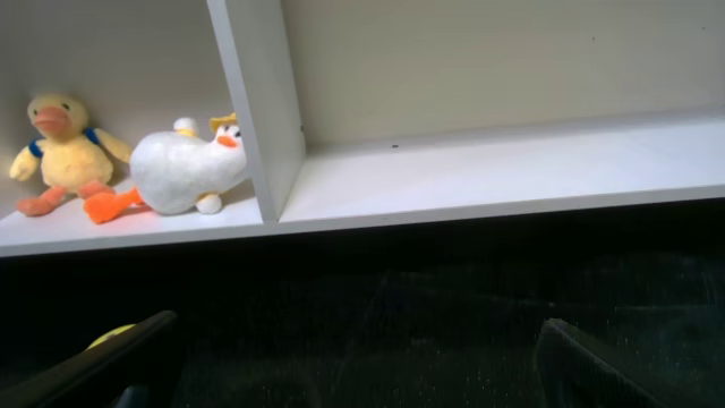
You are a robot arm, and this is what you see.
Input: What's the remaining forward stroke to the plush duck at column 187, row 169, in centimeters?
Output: About 22.0 cm.
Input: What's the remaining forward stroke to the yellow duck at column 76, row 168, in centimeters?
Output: About 29.3 cm.
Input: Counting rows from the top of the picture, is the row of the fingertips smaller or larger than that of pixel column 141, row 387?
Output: Smaller.
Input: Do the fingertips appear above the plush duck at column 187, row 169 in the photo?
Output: No.
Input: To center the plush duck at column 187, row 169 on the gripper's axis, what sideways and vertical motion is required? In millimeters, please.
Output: Left by 153 mm, down by 48 mm.
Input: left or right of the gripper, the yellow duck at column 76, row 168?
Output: Left.
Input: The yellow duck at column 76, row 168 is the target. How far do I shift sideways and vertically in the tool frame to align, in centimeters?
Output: Left by 31.4 cm, down by 7.8 cm.
